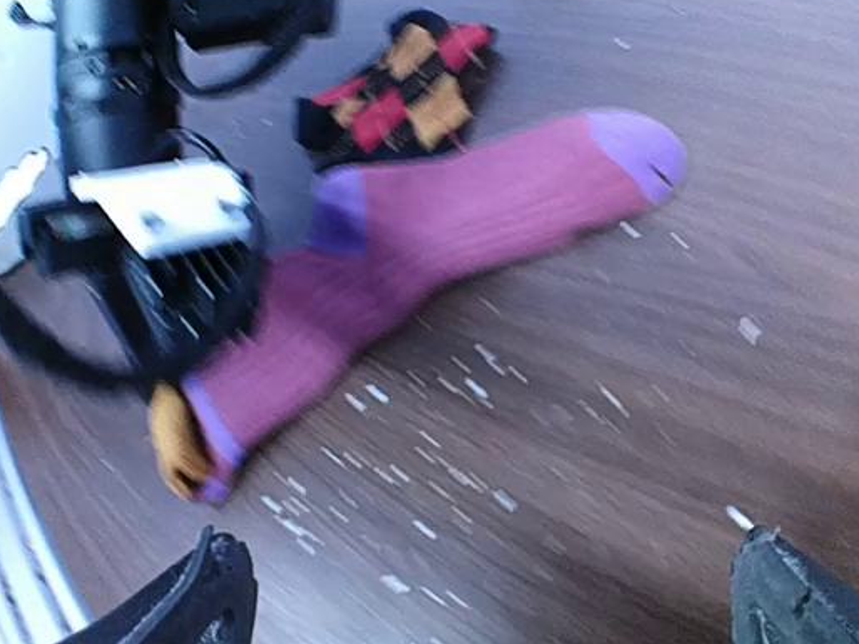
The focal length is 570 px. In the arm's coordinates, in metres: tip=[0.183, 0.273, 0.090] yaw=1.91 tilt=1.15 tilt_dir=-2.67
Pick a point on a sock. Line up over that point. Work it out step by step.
Sock: at (408, 230)
Where the gripper would land: (564, 611)
Error right in the image: about -0.054 m
Error up in the image: about 0.159 m
Image right, in the arm's axes = (cos(yaw), sin(yaw)) = (cos(1.91), sin(1.91)) = (-0.333, 0.943)
Image up, in the arm's axes = (-sin(yaw), cos(yaw)) = (-0.943, -0.333)
Move = error right * image right + error up * image up = -0.054 * (-0.333, 0.943) + 0.159 * (-0.943, -0.333) = (-0.132, -0.104) m
Goal = tip + move = (0.183, 0.273) + (-0.132, -0.104) = (0.051, 0.169) m
Length of the move = sqrt((-0.132)^2 + (-0.104)^2) = 0.168 m
Already lined up (within 0.02 m)? 0.168 >= 0.02, so no
